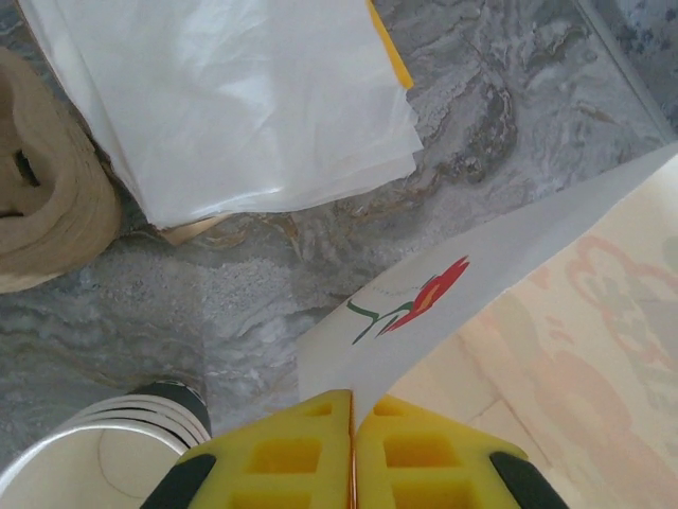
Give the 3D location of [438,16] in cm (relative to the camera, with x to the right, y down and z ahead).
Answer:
(9.0, -22.9, 39.6)

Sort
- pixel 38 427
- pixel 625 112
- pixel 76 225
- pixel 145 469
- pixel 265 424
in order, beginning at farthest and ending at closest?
pixel 625 112
pixel 38 427
pixel 145 469
pixel 76 225
pixel 265 424

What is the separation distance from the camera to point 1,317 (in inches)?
11.57

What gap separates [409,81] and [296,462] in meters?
0.295

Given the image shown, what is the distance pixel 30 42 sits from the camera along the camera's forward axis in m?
0.313

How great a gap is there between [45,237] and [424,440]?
0.666ft

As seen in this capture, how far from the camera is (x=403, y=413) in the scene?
7.7 centimetres

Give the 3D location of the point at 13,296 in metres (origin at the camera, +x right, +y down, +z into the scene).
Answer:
(-0.239, 0.030, 0.296)

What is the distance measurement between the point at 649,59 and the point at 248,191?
51.5cm

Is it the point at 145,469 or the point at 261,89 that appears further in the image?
the point at 261,89

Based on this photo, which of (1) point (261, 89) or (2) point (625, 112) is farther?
(2) point (625, 112)

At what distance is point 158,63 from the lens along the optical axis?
29.0 cm

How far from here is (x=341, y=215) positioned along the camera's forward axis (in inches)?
14.05

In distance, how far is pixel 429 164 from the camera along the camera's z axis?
380mm

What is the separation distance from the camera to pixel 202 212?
0.270 metres

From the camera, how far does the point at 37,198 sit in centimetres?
22.3

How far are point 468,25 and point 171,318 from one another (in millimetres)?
383

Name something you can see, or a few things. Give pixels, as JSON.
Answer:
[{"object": "bag", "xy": [424, 319]}]
